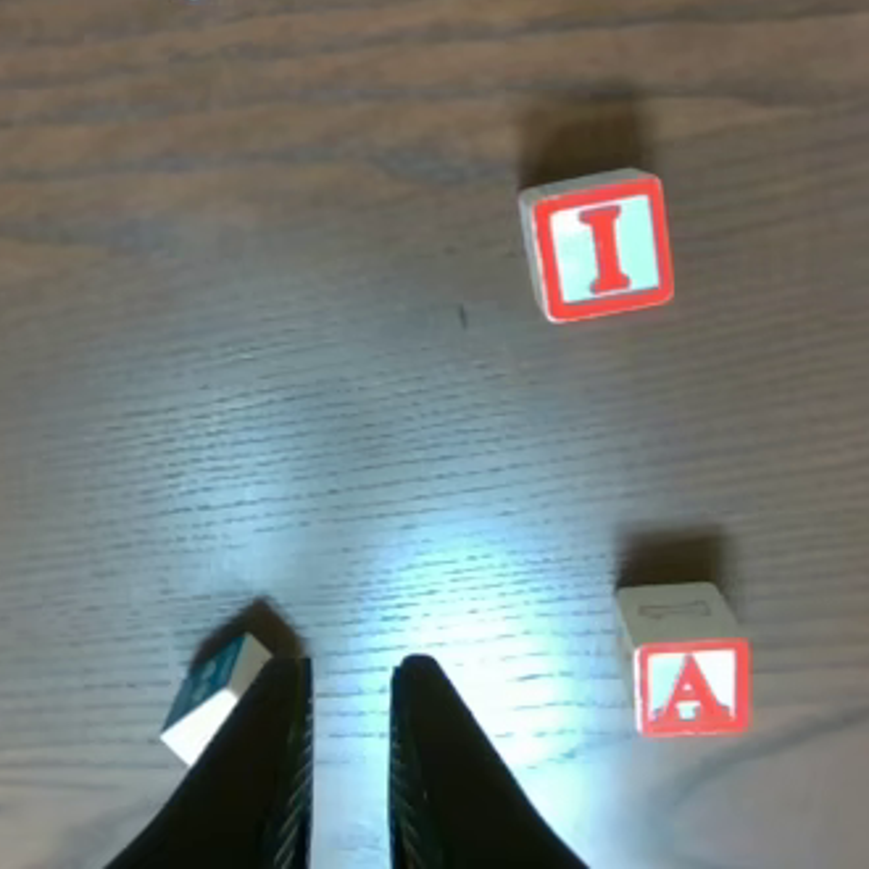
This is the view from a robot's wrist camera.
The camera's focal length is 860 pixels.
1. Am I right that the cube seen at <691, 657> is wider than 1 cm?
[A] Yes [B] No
[A]
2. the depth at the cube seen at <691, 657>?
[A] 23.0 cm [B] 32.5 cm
[A]
